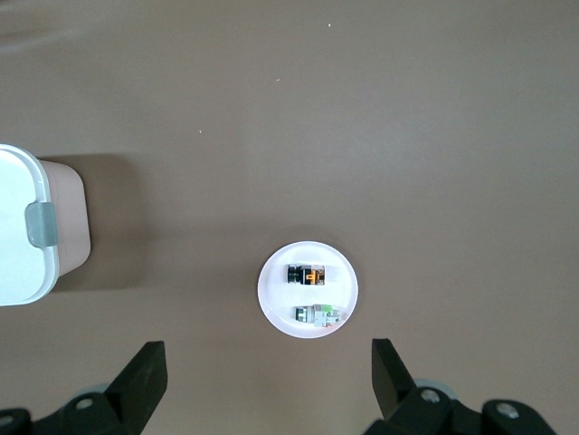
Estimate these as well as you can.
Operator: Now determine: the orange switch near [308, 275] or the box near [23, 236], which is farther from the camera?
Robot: The orange switch.
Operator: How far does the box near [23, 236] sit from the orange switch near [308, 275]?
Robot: ~17.5 inches.
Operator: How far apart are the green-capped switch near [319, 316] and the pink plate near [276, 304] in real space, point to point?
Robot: ~3.3 inches.
